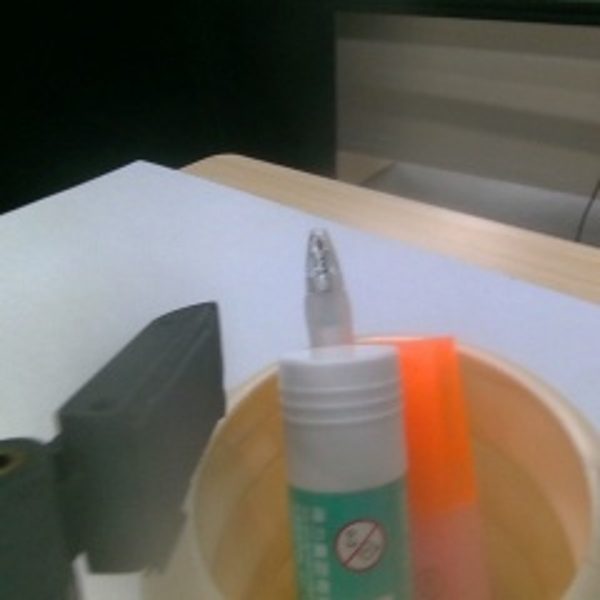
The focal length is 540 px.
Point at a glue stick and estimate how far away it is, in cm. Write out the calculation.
Location: (341, 406)
Edges: (287, 479), (405, 469)
Apparent span = sqrt((405 - 287)^2 + (479 - 469)^2) = 118 px
Real span ≈ 2.3 cm
Depth = focal length * real span / apparent span = 540 * 2.3 / 118 = 10.5 cm
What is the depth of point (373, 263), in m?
0.36
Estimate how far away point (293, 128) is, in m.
1.20
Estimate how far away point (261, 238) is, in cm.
39.0
